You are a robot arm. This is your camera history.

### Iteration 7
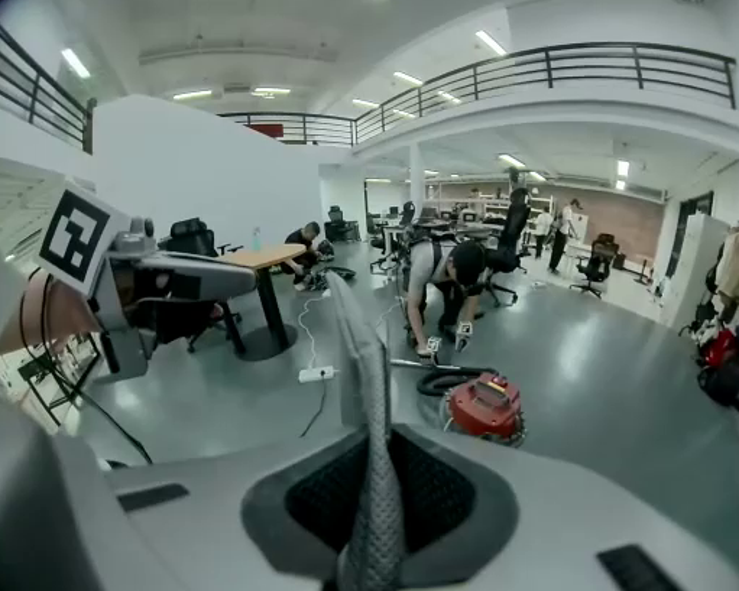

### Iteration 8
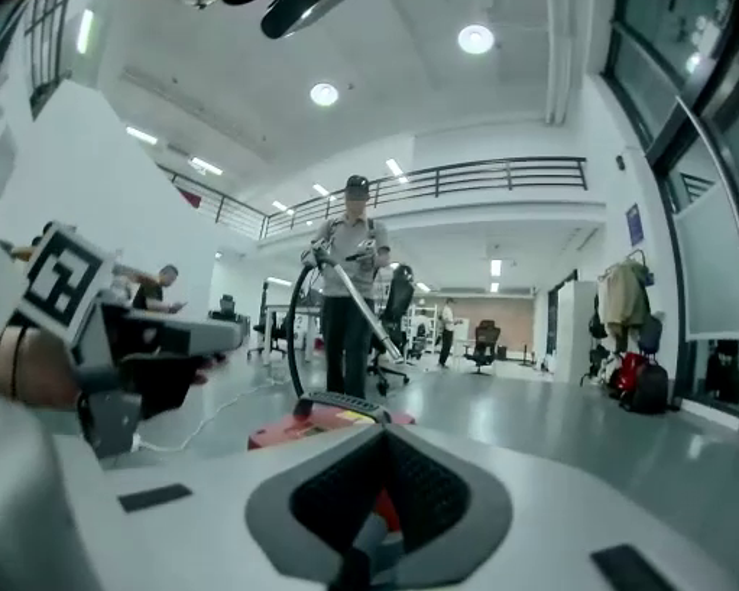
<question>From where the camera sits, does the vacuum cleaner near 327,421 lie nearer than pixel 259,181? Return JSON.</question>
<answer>{"result": true}</answer>
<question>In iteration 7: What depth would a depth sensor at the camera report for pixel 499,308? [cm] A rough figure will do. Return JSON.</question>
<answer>{"result_cm": 211}</answer>
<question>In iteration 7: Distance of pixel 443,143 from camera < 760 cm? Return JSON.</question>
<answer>{"result": true}</answer>
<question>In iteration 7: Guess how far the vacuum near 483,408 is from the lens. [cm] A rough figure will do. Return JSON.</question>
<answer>{"result_cm": 57}</answer>
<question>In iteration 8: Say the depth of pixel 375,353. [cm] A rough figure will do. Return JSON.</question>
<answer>{"result_cm": 225}</answer>
